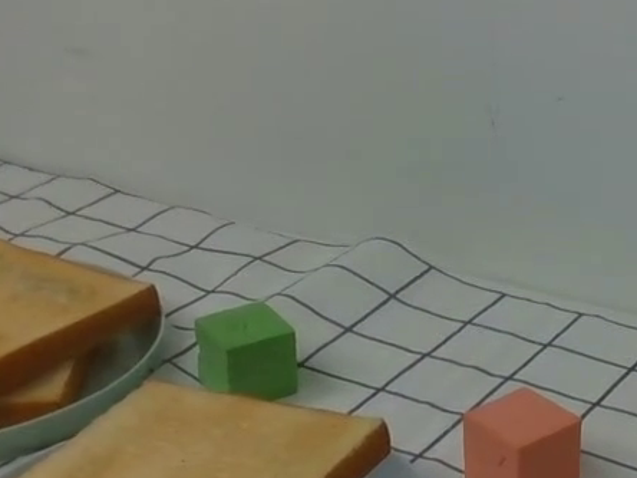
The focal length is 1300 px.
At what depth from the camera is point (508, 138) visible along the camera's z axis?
27.12 inches

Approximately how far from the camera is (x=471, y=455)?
53.7 centimetres

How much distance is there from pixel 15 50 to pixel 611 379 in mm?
465

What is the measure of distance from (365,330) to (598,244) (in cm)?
13.1

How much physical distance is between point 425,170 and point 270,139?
10.6cm

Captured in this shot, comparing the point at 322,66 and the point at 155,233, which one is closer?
the point at 322,66

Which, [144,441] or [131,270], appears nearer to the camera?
[144,441]

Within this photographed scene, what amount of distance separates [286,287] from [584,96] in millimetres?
191

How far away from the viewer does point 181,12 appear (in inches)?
31.28

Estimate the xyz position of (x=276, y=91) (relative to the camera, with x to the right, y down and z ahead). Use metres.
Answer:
(-0.023, -0.084, 0.773)

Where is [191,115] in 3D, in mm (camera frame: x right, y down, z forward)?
(-74, -73, 820)

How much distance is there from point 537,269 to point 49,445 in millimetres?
271

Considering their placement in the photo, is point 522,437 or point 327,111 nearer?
point 522,437

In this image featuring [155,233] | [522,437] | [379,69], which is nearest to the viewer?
[522,437]

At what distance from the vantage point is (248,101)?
788mm

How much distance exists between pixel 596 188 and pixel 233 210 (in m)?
0.252

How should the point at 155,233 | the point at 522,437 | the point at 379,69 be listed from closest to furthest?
the point at 522,437, the point at 379,69, the point at 155,233

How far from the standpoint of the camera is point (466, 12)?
2.219 feet

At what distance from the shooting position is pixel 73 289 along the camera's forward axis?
0.661m

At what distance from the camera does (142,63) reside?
2.715 ft

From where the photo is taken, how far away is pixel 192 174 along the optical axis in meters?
0.837

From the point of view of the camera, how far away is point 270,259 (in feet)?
2.511

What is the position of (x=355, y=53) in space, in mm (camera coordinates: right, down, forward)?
(21, -101, 730)
